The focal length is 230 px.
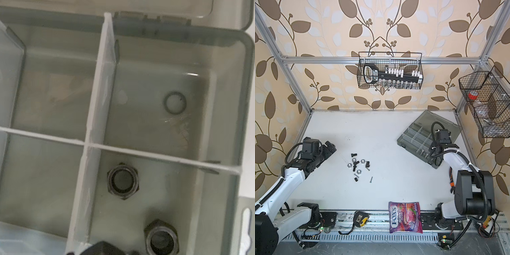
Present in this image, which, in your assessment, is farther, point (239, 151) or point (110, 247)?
point (239, 151)

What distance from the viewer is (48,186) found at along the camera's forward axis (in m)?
0.157

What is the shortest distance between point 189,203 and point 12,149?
0.131 meters

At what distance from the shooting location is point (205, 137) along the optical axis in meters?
0.160

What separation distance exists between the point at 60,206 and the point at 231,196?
10.8 centimetres

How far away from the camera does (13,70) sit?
0.517 feet

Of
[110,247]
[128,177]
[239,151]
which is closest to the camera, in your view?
[110,247]

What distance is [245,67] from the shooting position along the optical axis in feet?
0.402

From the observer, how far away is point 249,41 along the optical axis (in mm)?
124

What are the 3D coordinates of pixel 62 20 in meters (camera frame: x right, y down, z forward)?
(-0.039, -0.059, 0.132)

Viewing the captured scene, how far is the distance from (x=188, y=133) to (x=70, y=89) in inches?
3.54

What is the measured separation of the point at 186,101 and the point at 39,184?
0.119 metres

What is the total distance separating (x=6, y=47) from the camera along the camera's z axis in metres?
0.145

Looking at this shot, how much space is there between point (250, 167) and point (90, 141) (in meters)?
0.114

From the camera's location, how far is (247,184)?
0.524 feet

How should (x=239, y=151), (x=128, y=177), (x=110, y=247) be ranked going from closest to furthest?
(x=110, y=247) < (x=239, y=151) < (x=128, y=177)

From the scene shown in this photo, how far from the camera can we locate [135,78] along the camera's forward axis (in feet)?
0.546

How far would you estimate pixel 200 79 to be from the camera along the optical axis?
0.545 feet

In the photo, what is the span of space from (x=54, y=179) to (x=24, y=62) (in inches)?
3.45

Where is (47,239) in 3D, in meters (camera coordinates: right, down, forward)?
(-0.053, 0.070, 0.142)

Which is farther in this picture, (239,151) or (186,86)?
(186,86)

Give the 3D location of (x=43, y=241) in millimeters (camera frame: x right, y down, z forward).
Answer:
(-54, 69, 138)

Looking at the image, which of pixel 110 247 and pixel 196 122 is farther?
pixel 196 122
